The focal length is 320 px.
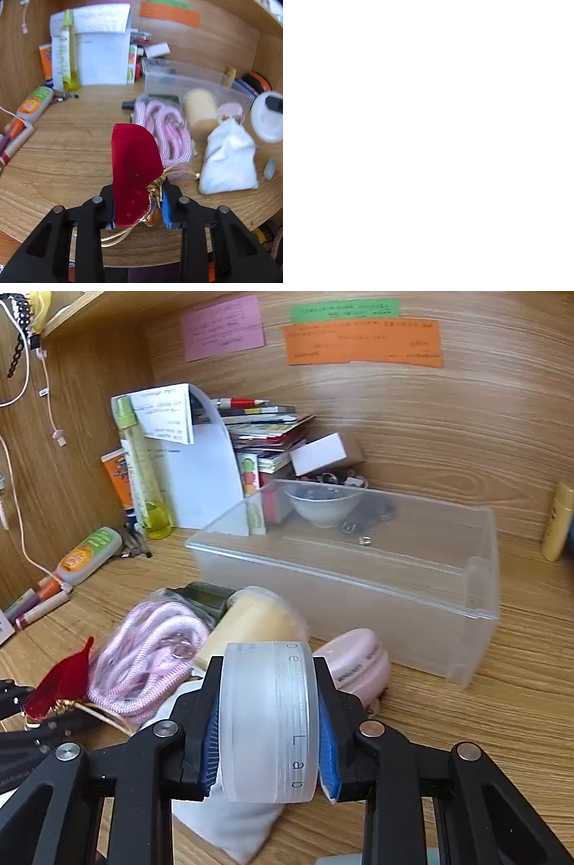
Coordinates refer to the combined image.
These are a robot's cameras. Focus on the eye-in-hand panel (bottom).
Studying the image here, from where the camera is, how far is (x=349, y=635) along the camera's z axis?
20.9 centimetres

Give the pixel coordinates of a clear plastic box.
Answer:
(428, 601)

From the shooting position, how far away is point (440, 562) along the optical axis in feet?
1.083

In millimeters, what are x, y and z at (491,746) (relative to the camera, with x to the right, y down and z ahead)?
(144, 113, 169)

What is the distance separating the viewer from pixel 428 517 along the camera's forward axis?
1.021 feet

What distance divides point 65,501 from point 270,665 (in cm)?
45.0

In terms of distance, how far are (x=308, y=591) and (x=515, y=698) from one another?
0.188 meters

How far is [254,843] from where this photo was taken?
0.446 ft

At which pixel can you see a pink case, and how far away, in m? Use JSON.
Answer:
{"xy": [357, 665], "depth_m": 0.178}

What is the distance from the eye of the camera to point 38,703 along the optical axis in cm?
17.4

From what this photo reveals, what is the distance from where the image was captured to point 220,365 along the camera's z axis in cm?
41.9

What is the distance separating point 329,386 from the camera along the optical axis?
381 mm

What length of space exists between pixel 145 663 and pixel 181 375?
47.1 cm

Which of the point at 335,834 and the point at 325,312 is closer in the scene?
the point at 335,834

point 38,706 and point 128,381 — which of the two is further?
point 128,381

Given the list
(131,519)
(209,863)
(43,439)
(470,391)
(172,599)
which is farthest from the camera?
(131,519)

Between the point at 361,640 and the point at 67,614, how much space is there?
343mm

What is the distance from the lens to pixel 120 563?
1.347 ft

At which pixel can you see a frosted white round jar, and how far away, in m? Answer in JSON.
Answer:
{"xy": [268, 712], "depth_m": 0.089}

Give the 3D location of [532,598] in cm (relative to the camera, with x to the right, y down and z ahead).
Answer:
(26.4, 1.9, 27.5)
